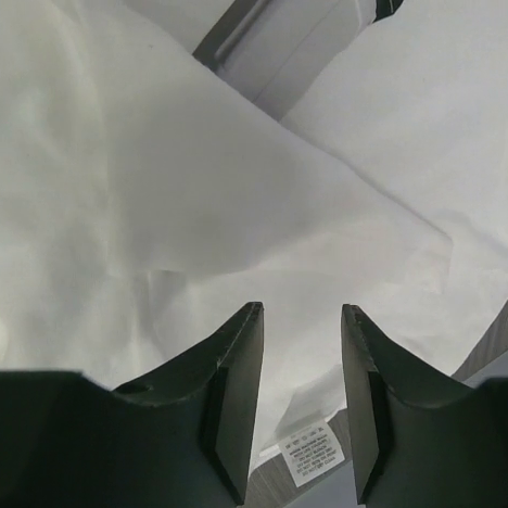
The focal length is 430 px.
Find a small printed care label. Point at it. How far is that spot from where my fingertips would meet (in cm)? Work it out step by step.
Where the fingertips would meet: at (300, 311), depth ≈ 14.9 cm
Small printed care label: at (310, 453), depth ≈ 22.0 cm
Ahead = object depth - fingertip depth = 22.0 - 14.9 = 7.1 cm
Right of the fingertips ≈ 0.4 cm
Down from the fingertips ≈ 8.3 cm
Straight-line distance = √(ahead² + right² + down²) = √(7.1² + 0.4² + 8.3²) = 10.9 cm
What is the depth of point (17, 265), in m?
0.130
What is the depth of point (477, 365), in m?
0.365
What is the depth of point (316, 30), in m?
0.139
